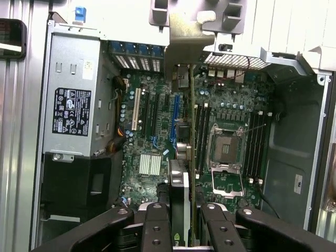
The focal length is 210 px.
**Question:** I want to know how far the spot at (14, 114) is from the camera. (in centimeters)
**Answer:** I'd say 44.5 cm.

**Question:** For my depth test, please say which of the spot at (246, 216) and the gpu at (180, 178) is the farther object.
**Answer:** The gpu at (180, 178) lies farther out.

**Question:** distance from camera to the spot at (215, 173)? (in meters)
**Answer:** Its depth is about 0.443 m.

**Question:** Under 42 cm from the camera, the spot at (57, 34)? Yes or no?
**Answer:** yes

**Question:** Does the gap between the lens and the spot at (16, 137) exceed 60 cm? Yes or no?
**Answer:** no

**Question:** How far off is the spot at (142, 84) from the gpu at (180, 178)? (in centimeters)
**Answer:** About 33.2 cm apart.

